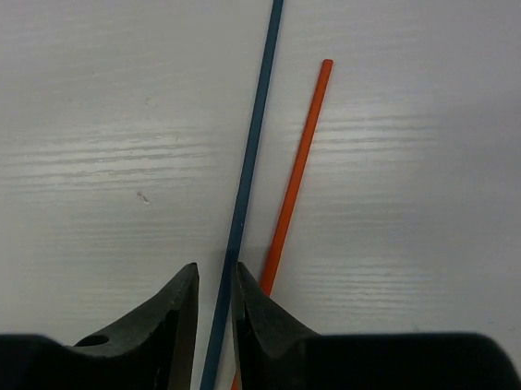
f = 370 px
Question: Is the dark blue utensil handle located at column 248, row 176 left or right of the gripper, and by how much, in mm? Format: JSON Use signs: + is right.
Answer: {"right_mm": 15}

Question: Depth to the dark blue utensil handle located at column 248, row 176, please. (Unit: mm) Format: JSON
Answer: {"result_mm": 161}

